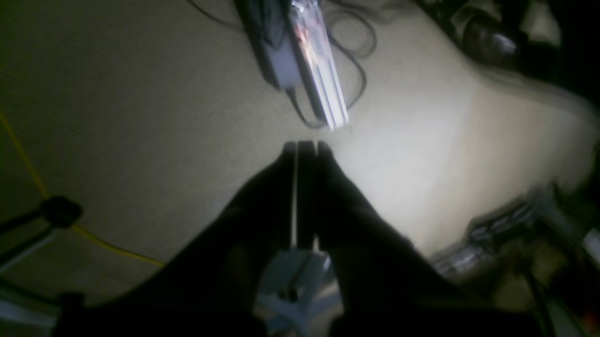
| depth of the carpet at (x=117, y=94) (meters) | 0.590 |
| range to pixel (x=152, y=180) (meters) | 0.731 |
| pixel (x=201, y=59) distance from viewpoint (meters) | 0.600 |
| more distant of pixel (x=208, y=217) / pixel (x=65, y=116) | pixel (x=208, y=217) |
| camera depth of pixel (x=41, y=104) (meters) | 0.561 |
